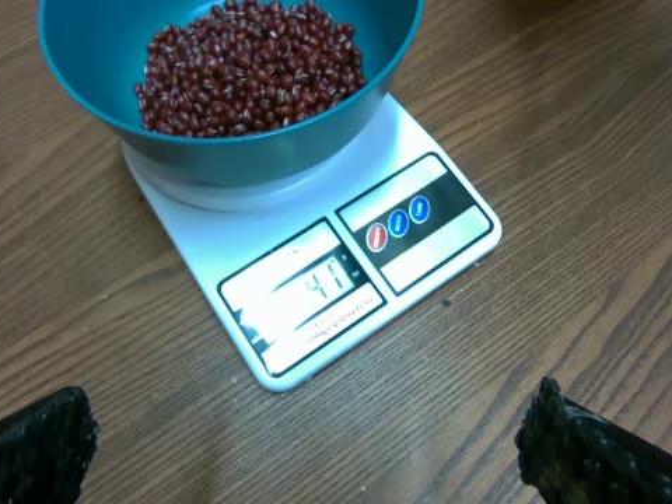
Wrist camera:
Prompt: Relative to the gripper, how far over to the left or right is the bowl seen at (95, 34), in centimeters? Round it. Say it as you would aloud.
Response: Eleven centimetres to the left.

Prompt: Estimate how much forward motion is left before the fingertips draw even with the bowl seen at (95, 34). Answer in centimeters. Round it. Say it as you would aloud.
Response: Eighteen centimetres.

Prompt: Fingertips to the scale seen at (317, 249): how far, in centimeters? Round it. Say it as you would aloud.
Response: Fifteen centimetres.

